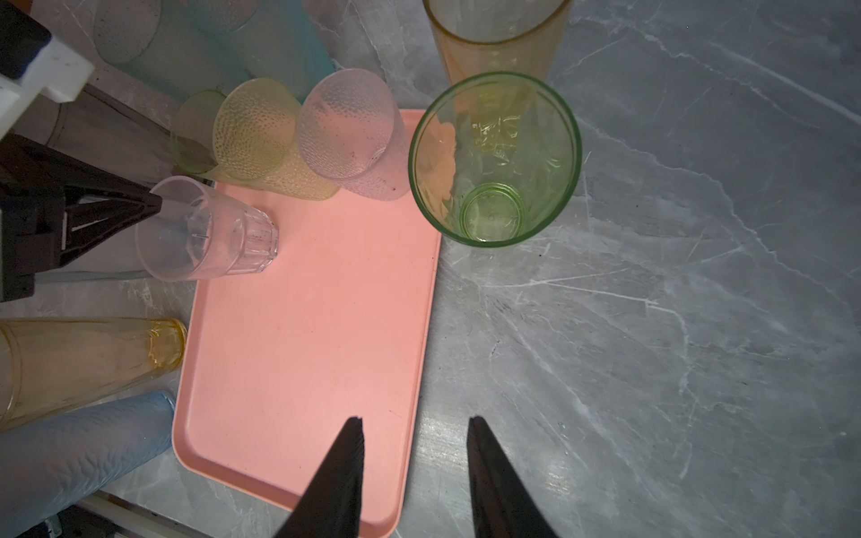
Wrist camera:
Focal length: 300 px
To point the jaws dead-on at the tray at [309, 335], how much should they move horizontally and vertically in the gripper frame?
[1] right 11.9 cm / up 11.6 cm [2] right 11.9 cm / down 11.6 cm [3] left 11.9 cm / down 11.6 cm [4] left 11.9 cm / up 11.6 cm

3

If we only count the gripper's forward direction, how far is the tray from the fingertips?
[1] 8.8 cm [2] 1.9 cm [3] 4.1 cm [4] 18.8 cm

4

